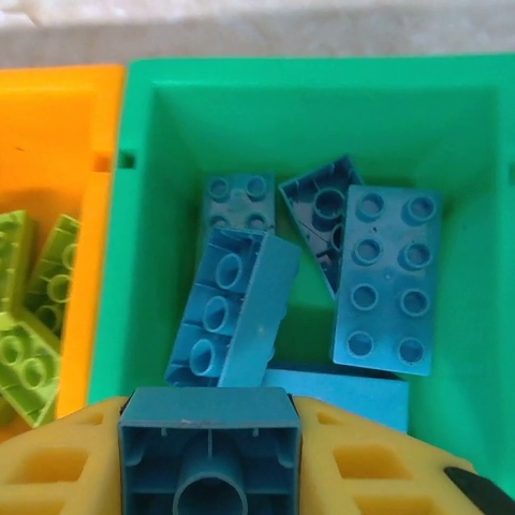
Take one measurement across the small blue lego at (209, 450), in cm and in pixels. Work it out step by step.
Actual size ~ 2.9 cm
Edge pixels: (120, 450), (299, 450)
Apparent size = 299 - 120 = 179 px
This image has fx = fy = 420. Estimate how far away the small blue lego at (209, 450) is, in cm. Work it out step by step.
Depth = focal length * actual size / apparent size = 420 * 2.9 / 179 = 6.8 cm
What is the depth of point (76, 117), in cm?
16.2
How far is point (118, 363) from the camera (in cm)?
12.6
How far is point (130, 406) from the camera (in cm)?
7.5
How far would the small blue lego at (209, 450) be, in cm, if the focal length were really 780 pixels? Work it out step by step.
Depth = focal length * actual size / apparent size = 780 * 2.9 / 179 = 12.6 cm
